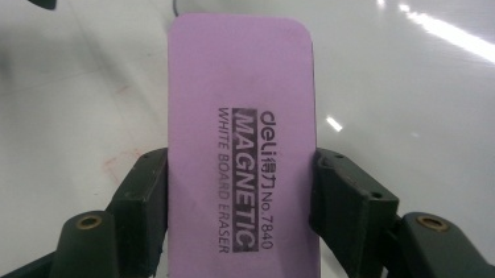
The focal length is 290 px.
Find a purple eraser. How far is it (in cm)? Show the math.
Location: (244, 256)
Endpoints: (169, 163), (310, 163)
Size in the image = 310 - 169 = 141 px
Physical size: about 4.4 cm
Distance from the camera = focal length * physical size / size in the image = 290 * 4.4 / 141 = 9.0 cm
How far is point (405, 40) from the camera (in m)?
0.314
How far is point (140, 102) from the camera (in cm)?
24.3
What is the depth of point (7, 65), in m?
0.273
